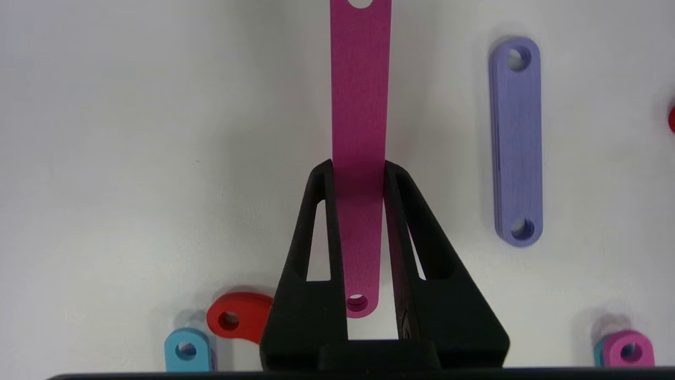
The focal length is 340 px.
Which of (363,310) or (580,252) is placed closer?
(363,310)

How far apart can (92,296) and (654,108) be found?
271 mm

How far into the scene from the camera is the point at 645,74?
14.4 cm

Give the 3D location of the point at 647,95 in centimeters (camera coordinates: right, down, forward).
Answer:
(13.5, -4.0, 14.6)

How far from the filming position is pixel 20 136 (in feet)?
0.499

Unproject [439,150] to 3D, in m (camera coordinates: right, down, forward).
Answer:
(0.047, -0.016, 0.150)

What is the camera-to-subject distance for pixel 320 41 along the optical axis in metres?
0.144

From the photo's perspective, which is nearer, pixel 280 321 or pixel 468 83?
pixel 280 321

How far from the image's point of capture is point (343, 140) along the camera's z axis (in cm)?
11.2

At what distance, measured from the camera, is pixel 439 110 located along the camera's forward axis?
0.147m

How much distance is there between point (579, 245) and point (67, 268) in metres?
0.241

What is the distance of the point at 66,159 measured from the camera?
0.153 meters

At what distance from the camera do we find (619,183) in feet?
0.497

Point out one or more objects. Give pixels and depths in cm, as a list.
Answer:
- dark pink strip (360,105): 10.8 cm

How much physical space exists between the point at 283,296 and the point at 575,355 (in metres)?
0.167

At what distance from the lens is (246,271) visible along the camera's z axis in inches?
6.29

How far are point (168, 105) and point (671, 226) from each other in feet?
0.765

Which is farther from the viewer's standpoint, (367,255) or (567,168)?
(567,168)
